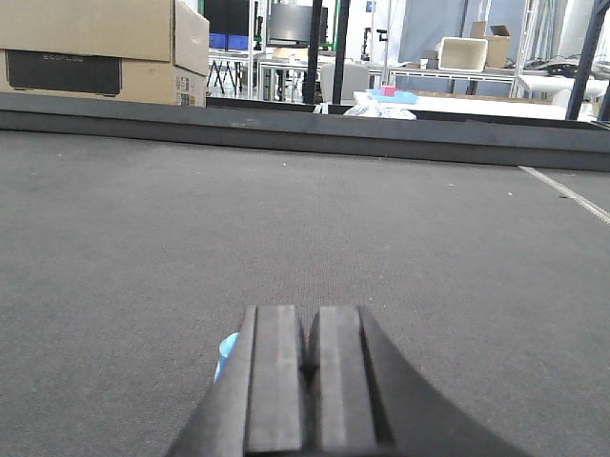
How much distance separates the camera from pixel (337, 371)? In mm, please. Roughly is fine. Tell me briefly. Close to 90 mm.
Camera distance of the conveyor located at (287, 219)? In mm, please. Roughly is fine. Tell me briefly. Looks like 625 mm.
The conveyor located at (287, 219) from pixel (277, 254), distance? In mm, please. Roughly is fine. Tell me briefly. They're about 109 mm apart.
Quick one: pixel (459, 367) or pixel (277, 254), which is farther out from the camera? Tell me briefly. Pixel (277, 254), it's more distant.
